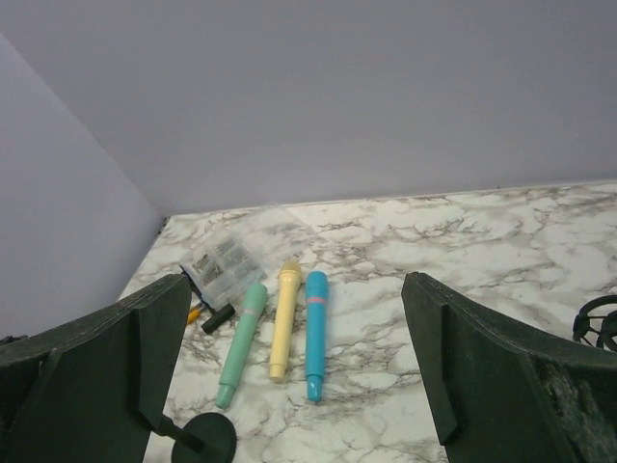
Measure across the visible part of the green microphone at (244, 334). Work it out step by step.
Actual size ≈ 23.2 cm
Opposite edges: (222, 408), (259, 284)
Size in the image = √((259 − 222)² + (408 − 284)²) = 129 px
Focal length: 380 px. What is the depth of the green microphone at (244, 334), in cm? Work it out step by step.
Distance from the camera = focal length × actual size / size in the image = 380 × 23.2 / 129 = 68.3 cm
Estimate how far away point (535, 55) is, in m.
0.58
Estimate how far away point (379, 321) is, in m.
0.65
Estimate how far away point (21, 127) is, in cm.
79.1
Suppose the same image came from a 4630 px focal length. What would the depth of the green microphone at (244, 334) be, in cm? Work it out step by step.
Distance from the camera = focal length × actual size / size in the image = 4630 × 23.2 / 129 = 832.7 cm
